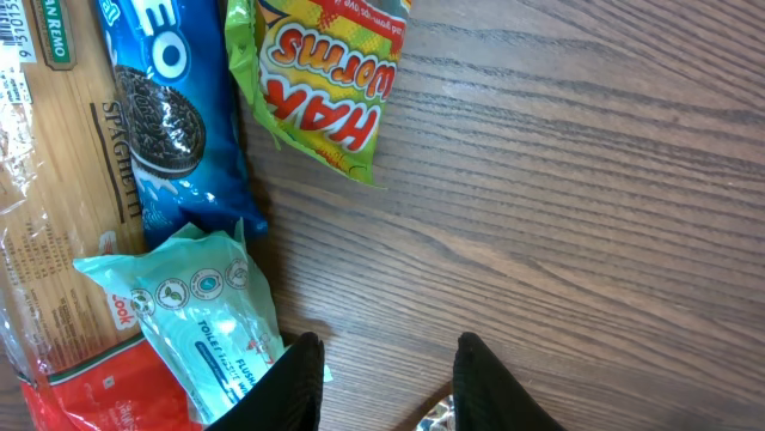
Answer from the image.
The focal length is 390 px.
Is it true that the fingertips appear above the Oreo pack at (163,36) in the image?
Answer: Nope
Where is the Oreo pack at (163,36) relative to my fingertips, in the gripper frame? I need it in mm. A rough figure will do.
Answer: Left by 86 mm, up by 69 mm and forward by 95 mm
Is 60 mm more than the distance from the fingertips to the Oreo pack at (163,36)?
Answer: Nope
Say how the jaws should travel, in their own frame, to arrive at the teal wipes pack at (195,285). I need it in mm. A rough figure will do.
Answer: Left by 84 mm, down by 32 mm and forward by 71 mm
